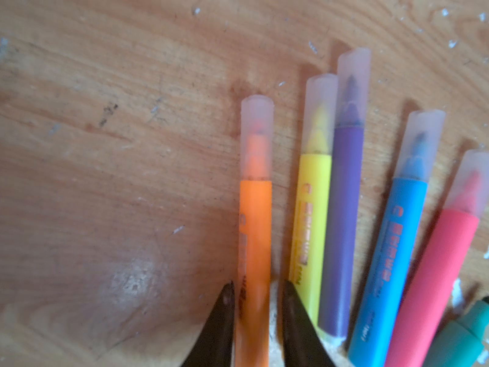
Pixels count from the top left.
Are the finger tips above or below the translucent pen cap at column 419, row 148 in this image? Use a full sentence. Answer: In the image, the finger tips are below the translucent pen cap at column 419, row 148.
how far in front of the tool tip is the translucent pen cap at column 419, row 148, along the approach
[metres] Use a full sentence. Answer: The remaining forward travel before the fingers are even with the translucent pen cap at column 419, row 148 is 0.038 metres.
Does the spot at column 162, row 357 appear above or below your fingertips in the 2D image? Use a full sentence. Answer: In the 2D image, the spot at column 162, row 357 is below the fingertips.
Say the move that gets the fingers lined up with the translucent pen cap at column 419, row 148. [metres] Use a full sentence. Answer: Lining the jaws up with the translucent pen cap at column 419, row 148 requires a translation of 0.086 metres right and 0.052 metres up.
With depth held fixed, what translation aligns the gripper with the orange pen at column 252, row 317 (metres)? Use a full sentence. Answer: Before approaching the orange pen at column 252, row 317, the arm must first move 0.000 metres left and 0.004 metres down.
